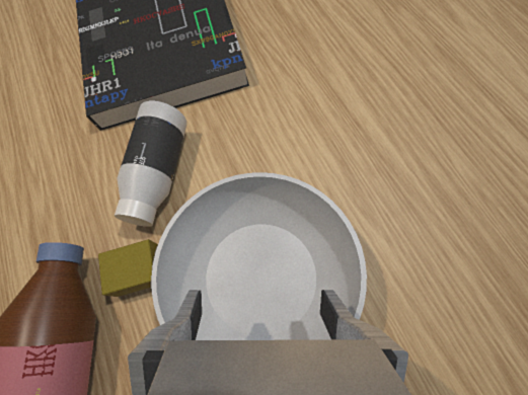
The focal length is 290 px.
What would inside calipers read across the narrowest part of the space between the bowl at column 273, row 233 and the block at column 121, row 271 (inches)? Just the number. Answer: 0.5
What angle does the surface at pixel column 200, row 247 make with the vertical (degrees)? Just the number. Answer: 47
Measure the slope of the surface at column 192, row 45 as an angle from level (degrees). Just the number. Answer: 0
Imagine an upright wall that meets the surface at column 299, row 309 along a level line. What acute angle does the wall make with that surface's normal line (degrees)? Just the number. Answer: 0
